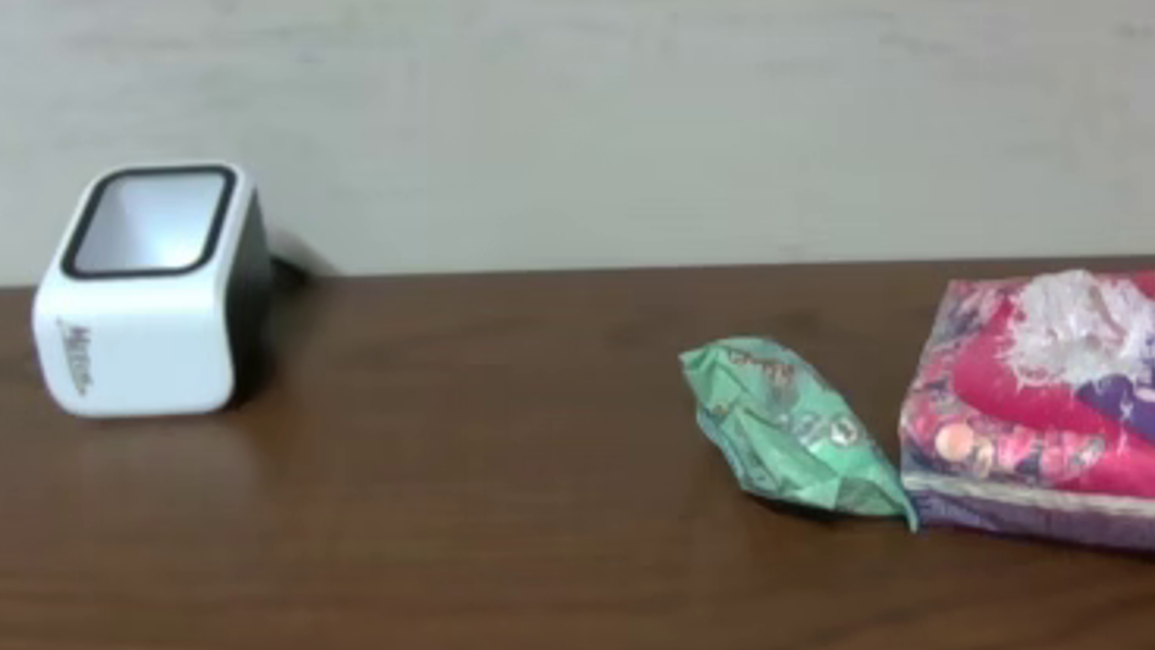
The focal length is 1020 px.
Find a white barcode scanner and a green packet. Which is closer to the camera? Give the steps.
White barcode scanner: at (158, 284), depth ≈ 45.3 cm
Green packet: at (786, 428), depth ≈ 39.4 cm
Comparison: 39.4 < 45.3
Closer to the camera: green packet
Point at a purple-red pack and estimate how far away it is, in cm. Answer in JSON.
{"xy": [1084, 416], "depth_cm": 35.9}
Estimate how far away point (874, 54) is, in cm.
54.9
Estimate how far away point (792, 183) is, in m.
0.58
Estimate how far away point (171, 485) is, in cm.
43.1
